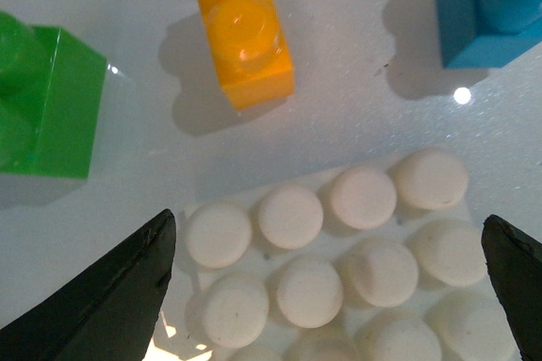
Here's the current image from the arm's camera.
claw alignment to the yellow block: 3 cm to the left, 3 cm up
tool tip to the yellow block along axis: 7 cm
